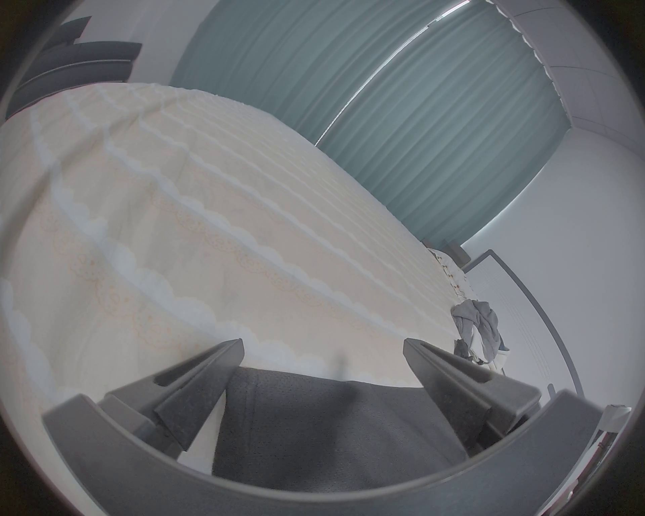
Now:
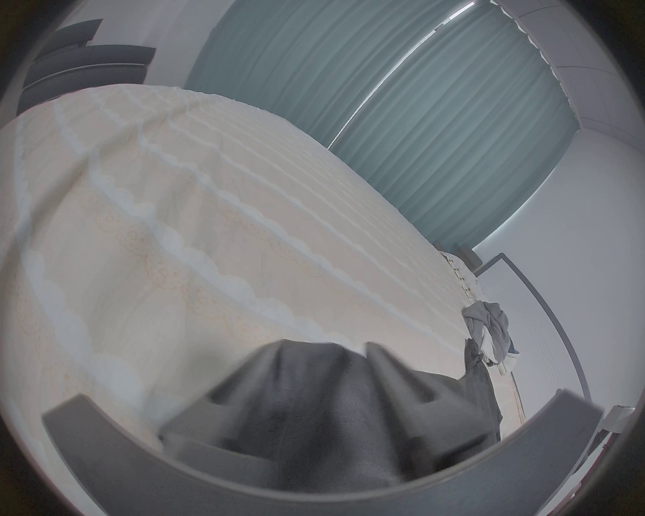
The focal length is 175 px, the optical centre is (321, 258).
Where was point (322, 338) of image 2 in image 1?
[292, 362]
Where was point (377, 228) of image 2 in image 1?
[363, 229]
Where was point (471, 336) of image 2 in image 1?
[460, 336]
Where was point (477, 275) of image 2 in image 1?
[465, 272]
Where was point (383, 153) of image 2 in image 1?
[372, 149]
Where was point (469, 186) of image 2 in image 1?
[458, 183]
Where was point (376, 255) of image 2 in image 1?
[360, 259]
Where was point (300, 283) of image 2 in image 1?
[269, 300]
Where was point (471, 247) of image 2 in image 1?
[459, 243]
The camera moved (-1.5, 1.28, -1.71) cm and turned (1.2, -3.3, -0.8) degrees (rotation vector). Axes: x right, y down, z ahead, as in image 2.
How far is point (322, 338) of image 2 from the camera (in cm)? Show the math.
Same point in image 1: (292, 362)
Lens distortion: too large to triangulate
Depth ≈ 12.2 cm
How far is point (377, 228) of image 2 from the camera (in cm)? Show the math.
Same point in image 1: (363, 229)
Lens distortion: small
Corrected for the turn = (363, 229) rotated by (-1.2, 3.3, 0.8) degrees = (374, 233)
Disparity in y = 233 - 228 = 5 px, too small to triangulate
Depth ≈ 40.1 cm
